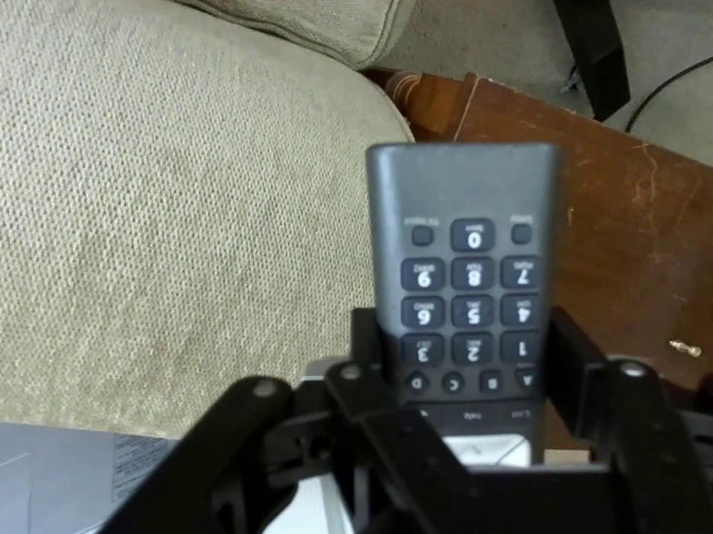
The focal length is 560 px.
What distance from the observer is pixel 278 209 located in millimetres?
350

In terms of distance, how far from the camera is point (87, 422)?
353 mm

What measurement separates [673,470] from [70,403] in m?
0.34

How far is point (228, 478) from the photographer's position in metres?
0.09

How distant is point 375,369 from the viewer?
12.9cm

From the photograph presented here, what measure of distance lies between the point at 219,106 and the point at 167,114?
1.37 inches

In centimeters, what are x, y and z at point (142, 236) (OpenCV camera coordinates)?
(-11.8, -1.7, 31.2)

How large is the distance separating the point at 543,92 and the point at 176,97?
963mm

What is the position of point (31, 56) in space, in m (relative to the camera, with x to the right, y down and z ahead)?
(-0.174, -0.113, 0.303)

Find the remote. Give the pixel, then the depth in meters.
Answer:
(466,286), 0.144 meters

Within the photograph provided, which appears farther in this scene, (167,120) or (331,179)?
(331,179)

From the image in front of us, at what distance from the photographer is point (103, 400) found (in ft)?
1.11

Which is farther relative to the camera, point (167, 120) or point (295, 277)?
point (295, 277)

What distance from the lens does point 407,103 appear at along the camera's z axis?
584 millimetres

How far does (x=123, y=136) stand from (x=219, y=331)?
12.4 centimetres

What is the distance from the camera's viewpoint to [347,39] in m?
0.56

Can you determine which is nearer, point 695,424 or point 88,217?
point 695,424

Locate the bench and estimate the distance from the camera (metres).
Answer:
(675, 245), 0.646 metres

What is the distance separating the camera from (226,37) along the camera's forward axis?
407mm
